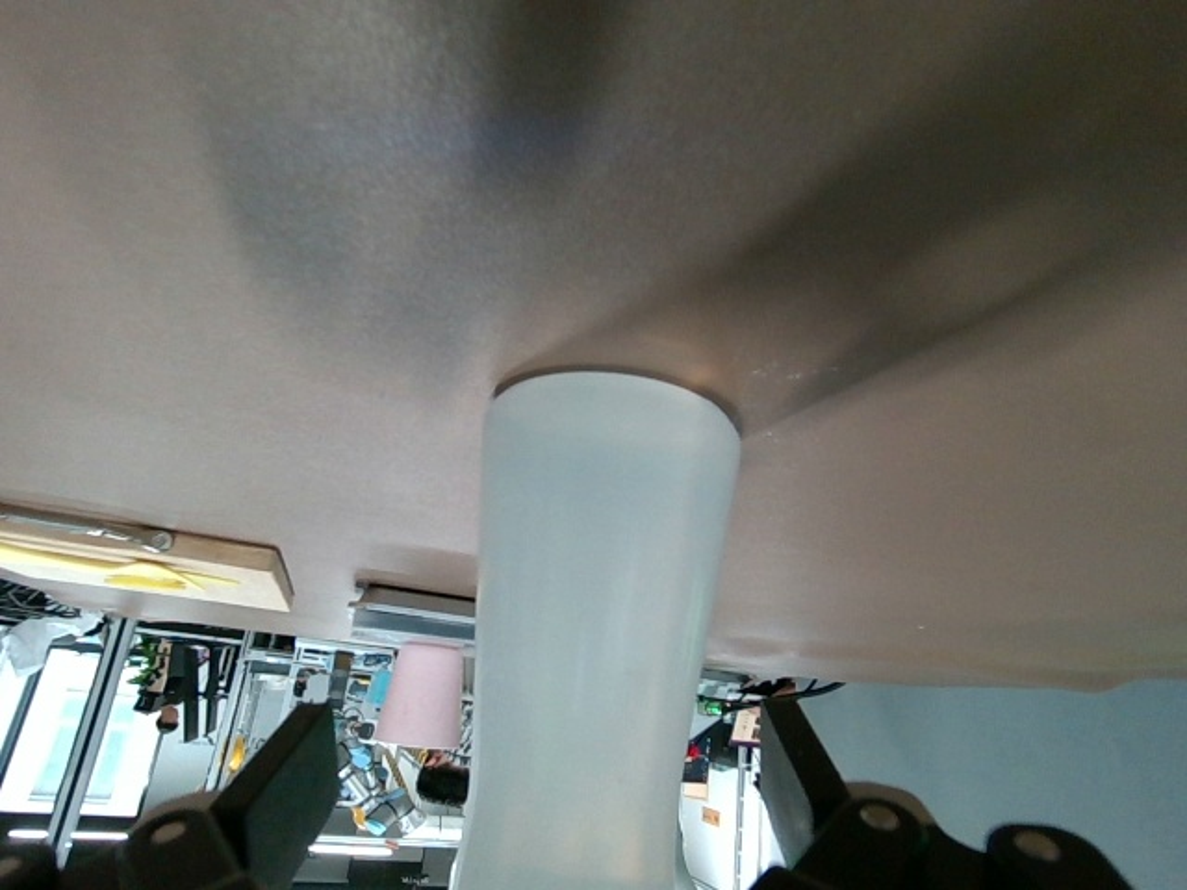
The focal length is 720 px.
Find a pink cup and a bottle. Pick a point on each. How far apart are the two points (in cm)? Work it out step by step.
Pink cup: pixel (423, 696), depth ≈ 61.9 cm
Bottle: pixel (594, 633), depth ≈ 16.4 cm
Offset in the image plane ≈ 22.9 cm
Depth offset = 61.9 - 16.4 = 45.5 cm
Straight-line distance = sqrt(offset in the image plane^2 + depth offset^2) = sqrt(22.9^2 + 45.5^2) = 50.9 cm
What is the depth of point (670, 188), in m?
0.110
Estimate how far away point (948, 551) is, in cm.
30.2
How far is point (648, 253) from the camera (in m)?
0.126
